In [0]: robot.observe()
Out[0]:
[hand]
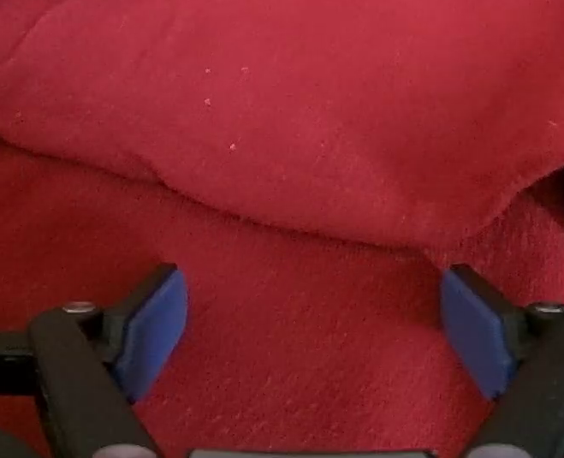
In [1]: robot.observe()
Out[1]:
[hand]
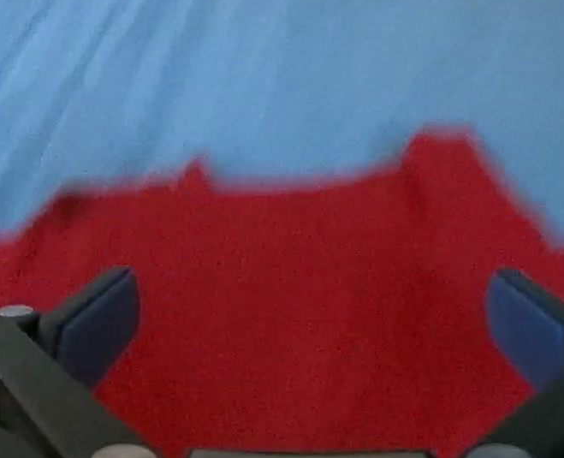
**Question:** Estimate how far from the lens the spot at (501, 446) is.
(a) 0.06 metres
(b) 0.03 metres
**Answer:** a

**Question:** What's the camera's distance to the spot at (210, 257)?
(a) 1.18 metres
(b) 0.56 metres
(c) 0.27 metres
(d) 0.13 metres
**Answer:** c

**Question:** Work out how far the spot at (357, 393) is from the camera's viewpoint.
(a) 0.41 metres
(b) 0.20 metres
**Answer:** b

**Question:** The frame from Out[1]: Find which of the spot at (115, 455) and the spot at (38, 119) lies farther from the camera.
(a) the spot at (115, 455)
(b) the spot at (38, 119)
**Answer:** b

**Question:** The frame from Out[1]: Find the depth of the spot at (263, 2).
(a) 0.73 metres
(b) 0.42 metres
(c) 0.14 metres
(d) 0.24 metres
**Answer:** b

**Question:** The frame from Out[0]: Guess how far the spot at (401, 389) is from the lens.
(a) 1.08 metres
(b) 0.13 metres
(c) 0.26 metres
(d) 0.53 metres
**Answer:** b

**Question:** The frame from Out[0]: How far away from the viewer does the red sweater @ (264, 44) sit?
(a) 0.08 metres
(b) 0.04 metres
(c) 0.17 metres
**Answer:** c

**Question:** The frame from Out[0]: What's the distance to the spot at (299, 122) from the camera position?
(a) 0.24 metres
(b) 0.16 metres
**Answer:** b

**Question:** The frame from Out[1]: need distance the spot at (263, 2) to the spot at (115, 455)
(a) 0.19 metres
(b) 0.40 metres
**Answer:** b

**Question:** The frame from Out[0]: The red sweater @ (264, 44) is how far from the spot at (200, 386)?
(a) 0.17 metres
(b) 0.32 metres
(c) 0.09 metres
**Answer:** c

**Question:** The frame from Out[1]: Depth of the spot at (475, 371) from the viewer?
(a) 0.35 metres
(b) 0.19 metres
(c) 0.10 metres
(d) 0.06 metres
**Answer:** b

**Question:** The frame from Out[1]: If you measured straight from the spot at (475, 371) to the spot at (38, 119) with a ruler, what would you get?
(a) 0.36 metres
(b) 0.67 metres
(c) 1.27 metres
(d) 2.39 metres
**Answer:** a

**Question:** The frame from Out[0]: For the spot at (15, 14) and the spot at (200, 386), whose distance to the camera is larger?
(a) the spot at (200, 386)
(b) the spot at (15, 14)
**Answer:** b

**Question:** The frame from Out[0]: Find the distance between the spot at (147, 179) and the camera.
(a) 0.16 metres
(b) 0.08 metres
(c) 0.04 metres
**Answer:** a

